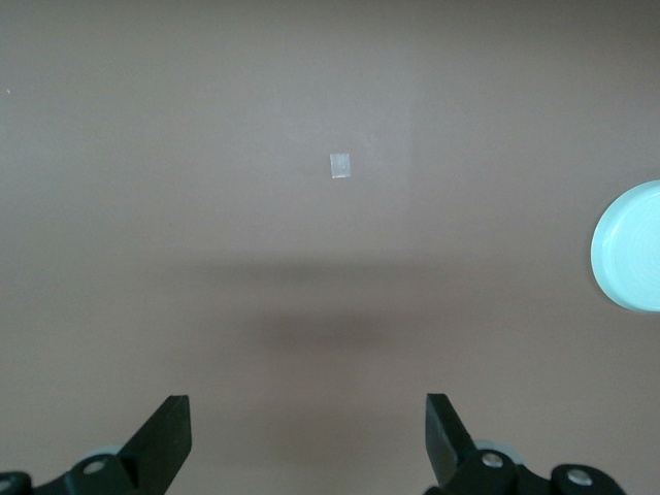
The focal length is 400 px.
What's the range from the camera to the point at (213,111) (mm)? 503 mm
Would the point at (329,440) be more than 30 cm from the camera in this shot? yes
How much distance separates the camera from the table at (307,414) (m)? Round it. 0.57 m
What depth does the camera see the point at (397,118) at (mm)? 506 mm
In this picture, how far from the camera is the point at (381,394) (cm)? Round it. 56 cm
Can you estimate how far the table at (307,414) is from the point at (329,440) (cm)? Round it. 5 cm
